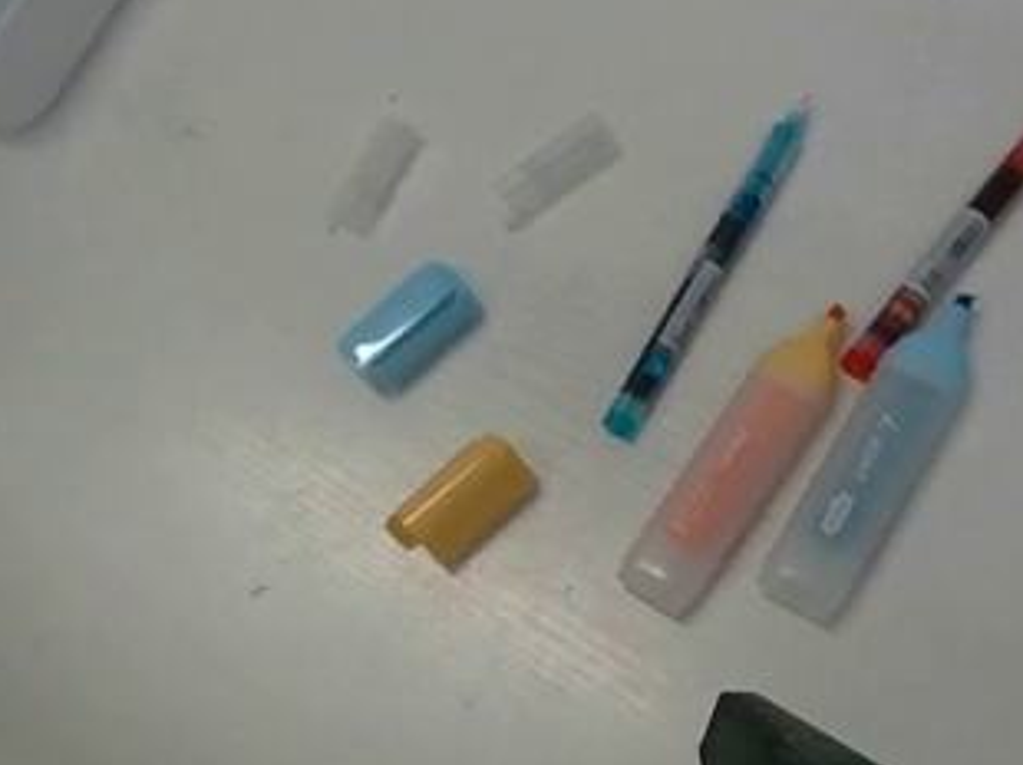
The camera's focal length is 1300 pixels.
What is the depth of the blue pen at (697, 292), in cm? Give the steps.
Real span ~ 12.3 cm
Endpoints: (615, 436), (807, 102)
Apparent span = sqrt((807 - 615)**2 + (436 - 102)**2) = 385 px
Depth = focal length * real span / apparent span = 1300 * 12.3 / 385 = 41.5 cm
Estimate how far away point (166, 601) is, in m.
0.428
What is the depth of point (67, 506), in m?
0.449
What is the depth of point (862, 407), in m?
0.367
